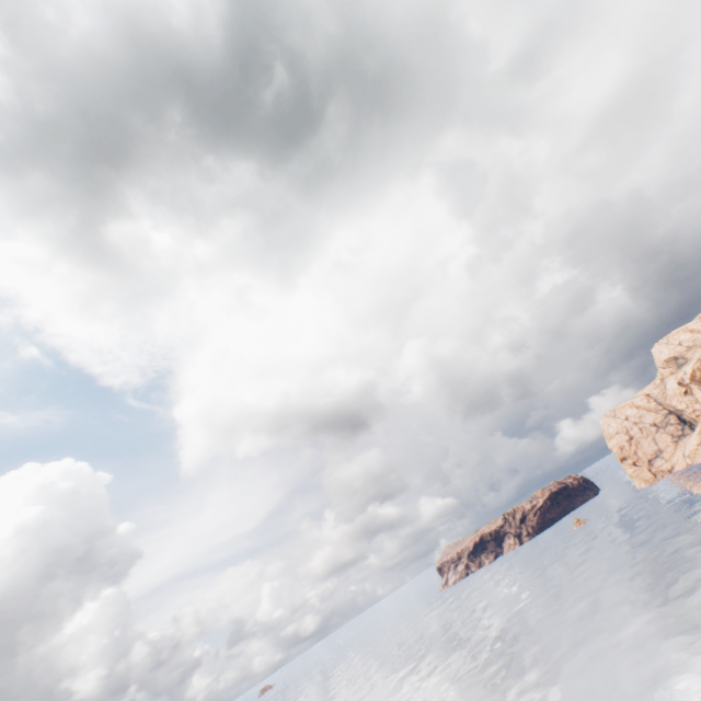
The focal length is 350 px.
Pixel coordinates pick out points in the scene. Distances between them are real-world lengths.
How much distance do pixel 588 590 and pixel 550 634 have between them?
15200mm

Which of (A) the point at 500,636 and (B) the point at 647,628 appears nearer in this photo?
(B) the point at 647,628

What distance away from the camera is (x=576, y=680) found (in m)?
47.3

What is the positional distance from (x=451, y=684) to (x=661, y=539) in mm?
53494

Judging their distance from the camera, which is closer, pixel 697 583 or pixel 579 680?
pixel 579 680

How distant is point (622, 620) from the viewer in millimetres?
54344

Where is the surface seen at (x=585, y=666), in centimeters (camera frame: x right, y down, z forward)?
(3293, 4429, 4912)

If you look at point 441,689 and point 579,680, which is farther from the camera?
point 441,689

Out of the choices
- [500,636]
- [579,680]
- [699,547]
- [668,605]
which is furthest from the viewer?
[500,636]

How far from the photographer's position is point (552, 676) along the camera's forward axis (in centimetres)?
5172

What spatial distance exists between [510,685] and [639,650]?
21892 millimetres

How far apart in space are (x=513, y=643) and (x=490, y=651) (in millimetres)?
6385

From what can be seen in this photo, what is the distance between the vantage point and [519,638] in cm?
7162

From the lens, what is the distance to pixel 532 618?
3041 inches

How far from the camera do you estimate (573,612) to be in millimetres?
67500

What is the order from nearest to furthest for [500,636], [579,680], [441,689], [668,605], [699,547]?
[579,680]
[668,605]
[699,547]
[441,689]
[500,636]

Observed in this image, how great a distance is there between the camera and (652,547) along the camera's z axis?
7406cm

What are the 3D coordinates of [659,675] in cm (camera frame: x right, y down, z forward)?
(3465, 3637, 3925)

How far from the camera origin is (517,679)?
56781mm

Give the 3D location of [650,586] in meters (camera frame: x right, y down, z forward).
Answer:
(50.51, 39.80, 59.09)

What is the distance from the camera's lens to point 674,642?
42.8 meters

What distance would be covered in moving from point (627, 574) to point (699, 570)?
1747 centimetres

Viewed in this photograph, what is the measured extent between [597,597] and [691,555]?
17979 mm
